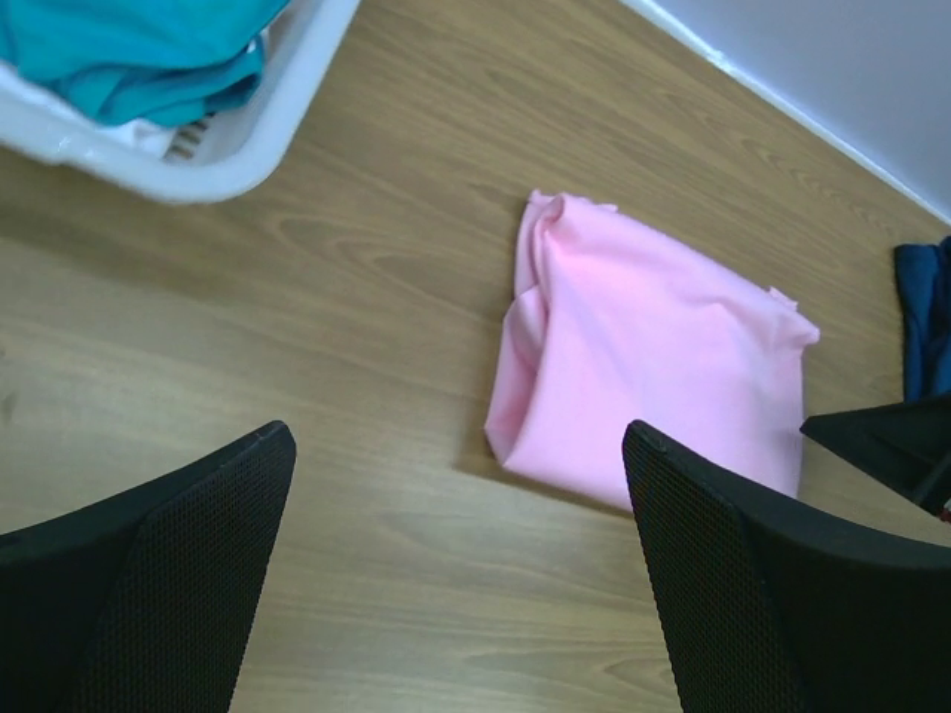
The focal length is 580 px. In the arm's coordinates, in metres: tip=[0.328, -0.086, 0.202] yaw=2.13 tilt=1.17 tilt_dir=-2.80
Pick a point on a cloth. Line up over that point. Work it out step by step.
Cloth: at (629, 327)
Where the gripper would land: (313, 475)
Offset right in the picture: about 0.198 m
Offset up in the picture: about 0.101 m
Picture right, in the arm's axes = (cos(yaw), sin(yaw)) = (cos(2.13), sin(2.13)) = (-0.531, 0.848)
Picture up, in the arm's axes = (-sin(yaw), cos(yaw)) = (-0.848, -0.531)
Move = offset right * picture right + offset up * picture up = 0.198 * (-0.531, 0.848) + 0.101 * (-0.848, -0.531) = (-0.191, 0.114) m
New position = tip + move = (0.328, -0.086) + (-0.191, 0.114) = (0.137, 0.028) m
Length of the move = sqrt((-0.191)^2 + 0.114^2) = 0.222 m
Lined up before moving (within 0.02 m)? 0.222 >= 0.02, so no
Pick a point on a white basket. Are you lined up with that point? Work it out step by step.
White basket: at (302, 37)
Where the gripper would land: (313, 475)
Offset right in the picture: about -0.037 m
Offset up in the picture: about 0.174 m
Picture right, in the arm's axes = (cos(yaw), sin(yaw)) = (cos(2.13), sin(2.13)) = (-0.531, 0.848)
Picture up, in the arm's axes = (-sin(yaw), cos(yaw)) = (-0.848, -0.531)
Move = offset right * picture right + offset up * picture up = -0.037 * (-0.531, 0.848) + 0.174 * (-0.848, -0.531) = (-0.128, -0.124) m
New position = tip + move = (0.328, -0.086) + (-0.128, -0.124) = (0.200, -0.210) m
Length of the move = sqrt((-0.128)^2 + (-0.124)^2) = 0.178 m
Lined up (within 0.02 m)? 0.178 >= 0.02, so no
